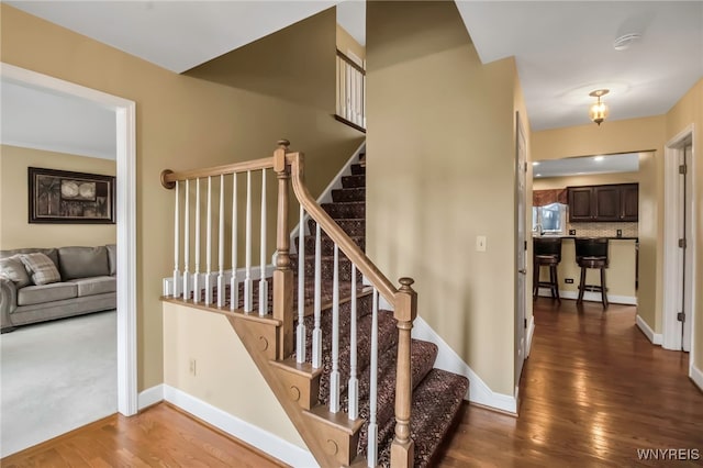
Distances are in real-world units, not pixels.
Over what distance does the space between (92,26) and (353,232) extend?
2.46 m

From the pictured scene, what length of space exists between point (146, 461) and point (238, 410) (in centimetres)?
50

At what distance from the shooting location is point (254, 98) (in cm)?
311

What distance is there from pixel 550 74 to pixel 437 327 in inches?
84.0

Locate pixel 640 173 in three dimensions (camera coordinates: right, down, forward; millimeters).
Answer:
(3589, -756, 4062)

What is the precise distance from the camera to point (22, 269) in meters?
4.32

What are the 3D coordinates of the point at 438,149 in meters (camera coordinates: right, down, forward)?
(0.67, -0.65, 2.52)

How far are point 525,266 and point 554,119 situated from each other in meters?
1.70

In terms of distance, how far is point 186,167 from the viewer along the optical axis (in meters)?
2.53

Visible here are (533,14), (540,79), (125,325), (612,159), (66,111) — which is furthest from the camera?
(612,159)

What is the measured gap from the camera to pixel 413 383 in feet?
7.04

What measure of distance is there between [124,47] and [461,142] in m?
2.36

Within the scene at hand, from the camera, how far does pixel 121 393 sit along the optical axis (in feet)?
7.27

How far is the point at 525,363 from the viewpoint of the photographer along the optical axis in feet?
10.1

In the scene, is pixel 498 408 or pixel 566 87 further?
pixel 566 87

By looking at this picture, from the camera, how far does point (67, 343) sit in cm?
359

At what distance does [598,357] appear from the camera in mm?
3182

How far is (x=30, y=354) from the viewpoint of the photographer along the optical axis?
3.25 m

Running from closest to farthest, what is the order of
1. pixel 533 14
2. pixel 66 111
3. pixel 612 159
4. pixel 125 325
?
1. pixel 533 14
2. pixel 125 325
3. pixel 66 111
4. pixel 612 159

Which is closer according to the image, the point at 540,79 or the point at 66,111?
the point at 540,79

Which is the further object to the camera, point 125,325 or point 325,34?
point 325,34

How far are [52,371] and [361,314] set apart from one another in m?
2.75

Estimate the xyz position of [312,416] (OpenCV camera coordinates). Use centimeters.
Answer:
(-19, 90, 161)
